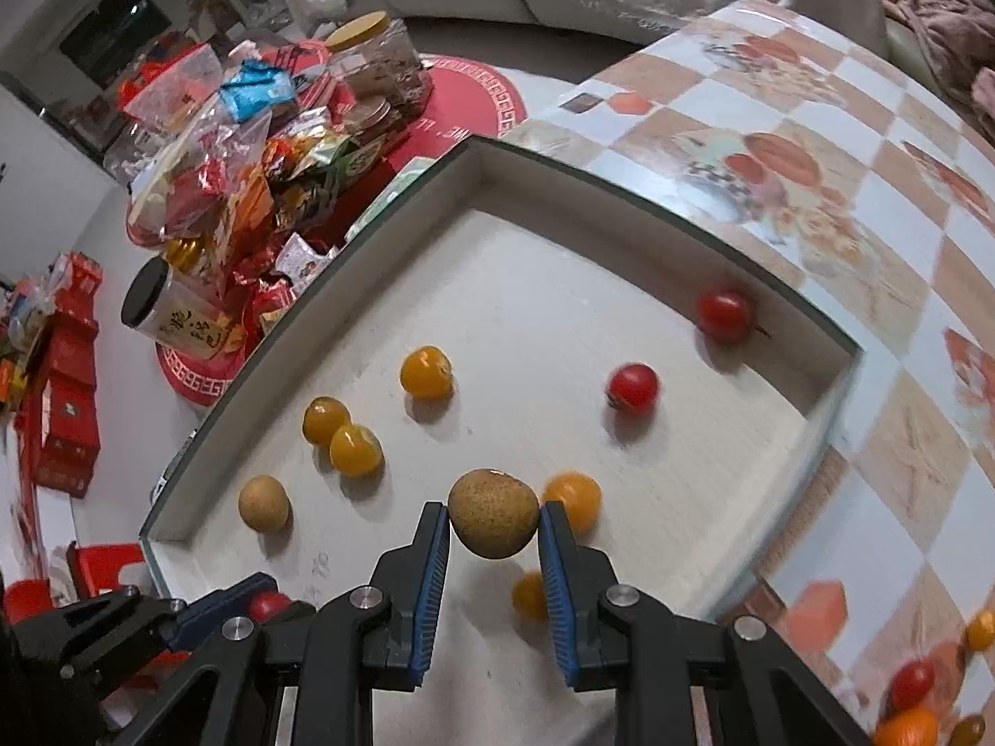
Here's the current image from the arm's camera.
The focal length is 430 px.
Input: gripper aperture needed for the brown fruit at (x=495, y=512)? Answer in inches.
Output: Roughly 1.0 inches.
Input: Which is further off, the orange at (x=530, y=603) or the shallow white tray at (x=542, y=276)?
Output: The shallow white tray.
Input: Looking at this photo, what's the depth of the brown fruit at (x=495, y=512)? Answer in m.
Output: Roughly 0.112 metres.
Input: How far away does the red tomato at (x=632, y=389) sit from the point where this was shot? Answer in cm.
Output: Roughly 15.0 centimetres.
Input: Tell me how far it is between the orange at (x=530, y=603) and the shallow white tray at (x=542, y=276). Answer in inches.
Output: Roughly 5.5 inches.
